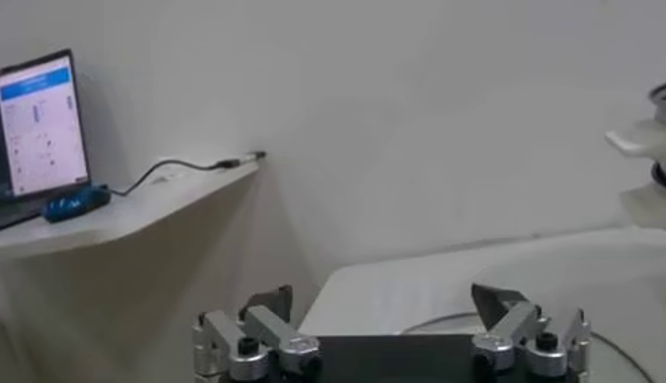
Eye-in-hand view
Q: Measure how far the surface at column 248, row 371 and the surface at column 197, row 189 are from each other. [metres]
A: 0.455
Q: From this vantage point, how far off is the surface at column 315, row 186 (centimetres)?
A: 74.2
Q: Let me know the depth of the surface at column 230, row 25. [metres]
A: 0.706
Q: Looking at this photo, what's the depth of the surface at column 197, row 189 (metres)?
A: 0.584
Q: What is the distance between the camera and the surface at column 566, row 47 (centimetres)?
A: 60.5
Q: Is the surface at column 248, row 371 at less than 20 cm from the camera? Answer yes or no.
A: yes
